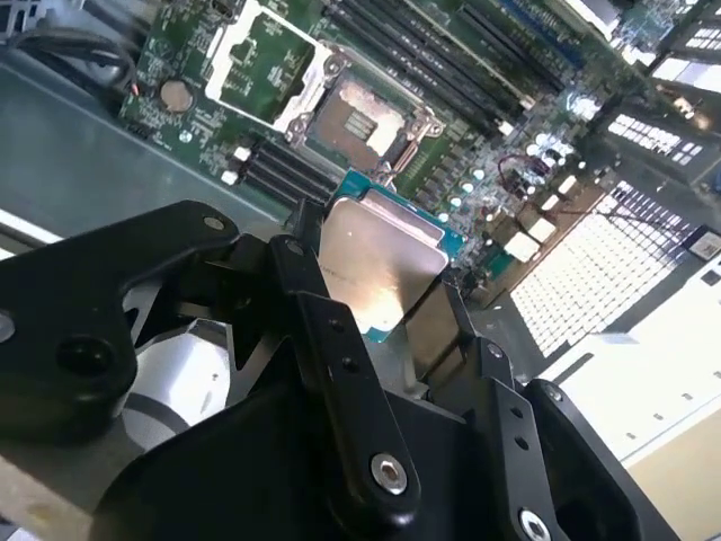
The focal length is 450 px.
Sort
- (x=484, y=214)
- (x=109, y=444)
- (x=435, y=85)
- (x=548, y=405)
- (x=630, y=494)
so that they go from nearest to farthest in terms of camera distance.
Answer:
(x=109, y=444) → (x=630, y=494) → (x=548, y=405) → (x=435, y=85) → (x=484, y=214)

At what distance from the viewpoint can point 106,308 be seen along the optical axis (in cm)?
6.9

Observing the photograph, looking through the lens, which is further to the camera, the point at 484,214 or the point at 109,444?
the point at 484,214

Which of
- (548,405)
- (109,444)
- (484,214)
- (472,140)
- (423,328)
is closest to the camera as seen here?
(109,444)

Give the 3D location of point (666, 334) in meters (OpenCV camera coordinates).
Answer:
(0.156, 0.033, 0.224)

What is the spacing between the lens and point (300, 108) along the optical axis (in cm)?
30.1

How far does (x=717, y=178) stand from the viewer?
0.736 ft

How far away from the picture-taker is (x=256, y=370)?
93 millimetres

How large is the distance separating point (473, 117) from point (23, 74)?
0.30m

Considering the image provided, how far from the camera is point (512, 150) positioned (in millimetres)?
326

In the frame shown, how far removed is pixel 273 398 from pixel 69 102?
0.32 metres

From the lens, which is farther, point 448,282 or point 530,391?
point 448,282

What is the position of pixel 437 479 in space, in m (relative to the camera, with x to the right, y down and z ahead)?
(0.013, 0.035, 0.073)

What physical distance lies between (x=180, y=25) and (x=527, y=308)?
301mm

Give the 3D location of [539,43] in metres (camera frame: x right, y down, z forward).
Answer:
(0.118, -0.148, 0.289)

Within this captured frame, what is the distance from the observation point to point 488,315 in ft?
1.10

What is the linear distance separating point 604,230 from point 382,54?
187mm

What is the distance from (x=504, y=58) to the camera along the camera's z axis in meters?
0.29

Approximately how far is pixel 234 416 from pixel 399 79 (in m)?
0.28

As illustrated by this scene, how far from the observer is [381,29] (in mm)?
283

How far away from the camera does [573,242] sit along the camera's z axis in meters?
0.31

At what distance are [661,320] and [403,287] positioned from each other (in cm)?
15.5

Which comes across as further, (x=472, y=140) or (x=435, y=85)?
(x=472, y=140)
